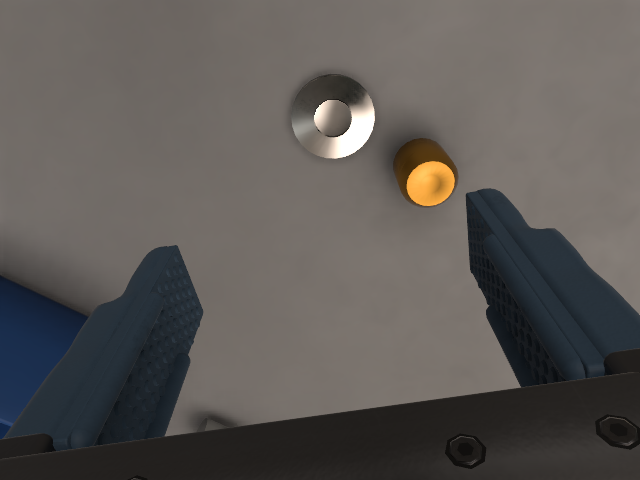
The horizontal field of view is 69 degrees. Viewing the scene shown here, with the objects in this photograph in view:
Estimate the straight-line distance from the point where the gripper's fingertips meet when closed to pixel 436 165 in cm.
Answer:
10.4

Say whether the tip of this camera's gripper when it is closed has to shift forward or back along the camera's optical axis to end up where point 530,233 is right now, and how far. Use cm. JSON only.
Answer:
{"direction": "back", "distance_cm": 4.0}

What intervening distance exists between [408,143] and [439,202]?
3.8 cm

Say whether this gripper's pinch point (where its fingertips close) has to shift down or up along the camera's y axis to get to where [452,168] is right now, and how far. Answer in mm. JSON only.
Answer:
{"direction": "up", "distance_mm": 41}

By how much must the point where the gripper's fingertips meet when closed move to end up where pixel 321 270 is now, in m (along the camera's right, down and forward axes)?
(-0.001, 0.014, 0.142)

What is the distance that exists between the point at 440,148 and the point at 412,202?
0.105 feet

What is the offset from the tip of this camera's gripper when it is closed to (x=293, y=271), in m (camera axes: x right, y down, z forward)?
(-0.018, 0.015, 0.143)

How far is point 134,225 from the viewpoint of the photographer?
0.281m

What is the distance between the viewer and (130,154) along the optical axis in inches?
10.26

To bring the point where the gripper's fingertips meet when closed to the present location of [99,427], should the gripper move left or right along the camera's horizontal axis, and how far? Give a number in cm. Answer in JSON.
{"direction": "left", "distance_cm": 4.5}

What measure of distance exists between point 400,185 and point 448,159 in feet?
0.087

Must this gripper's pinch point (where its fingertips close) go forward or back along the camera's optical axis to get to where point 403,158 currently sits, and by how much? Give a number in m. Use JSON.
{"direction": "forward", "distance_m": 0.091}

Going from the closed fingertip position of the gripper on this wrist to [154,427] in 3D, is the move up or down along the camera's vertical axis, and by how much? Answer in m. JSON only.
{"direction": "down", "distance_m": 0.040}

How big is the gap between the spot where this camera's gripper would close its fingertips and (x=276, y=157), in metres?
0.122

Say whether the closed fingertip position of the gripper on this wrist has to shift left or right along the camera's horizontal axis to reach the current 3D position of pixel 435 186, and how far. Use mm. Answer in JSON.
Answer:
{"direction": "right", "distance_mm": 57}

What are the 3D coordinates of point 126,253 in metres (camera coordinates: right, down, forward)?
(-0.120, 0.008, 0.291)

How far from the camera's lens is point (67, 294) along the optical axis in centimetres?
30.6

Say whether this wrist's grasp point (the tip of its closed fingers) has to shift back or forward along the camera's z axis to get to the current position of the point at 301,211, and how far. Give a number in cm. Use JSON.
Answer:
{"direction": "forward", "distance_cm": 12.3}

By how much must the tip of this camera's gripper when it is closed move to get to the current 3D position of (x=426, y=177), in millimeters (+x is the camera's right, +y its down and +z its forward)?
(51, -37, 81)

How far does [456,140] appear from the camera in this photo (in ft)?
0.839
